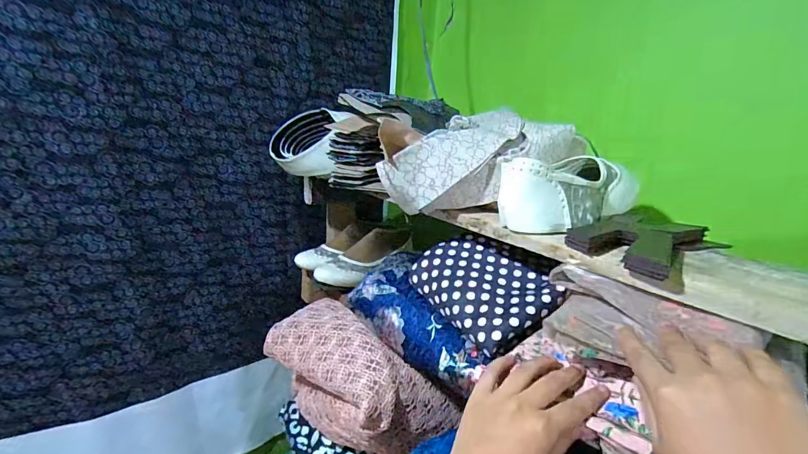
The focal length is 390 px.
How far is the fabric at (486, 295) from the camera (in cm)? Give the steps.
Opposite edges: (436, 244), (530, 334)
Physical size ≈ 16.4 cm
Apparent size = √((530 − 436)² + (334 − 244)²) = 130 px
Distance = focal length × physical size ÷ apparent size = 390 × 16.4 ÷ 130 = 49.2 cm
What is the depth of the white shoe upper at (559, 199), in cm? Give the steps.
Opposite edges: (497, 197), (638, 192)
Physical size ≈ 17.6 cm
Apparent size = √((638 − 497)² + (197 − 192)²) = 141 px
Distance = focal length × physical size ÷ apparent size = 390 × 17.6 ÷ 141 = 48.7 cm
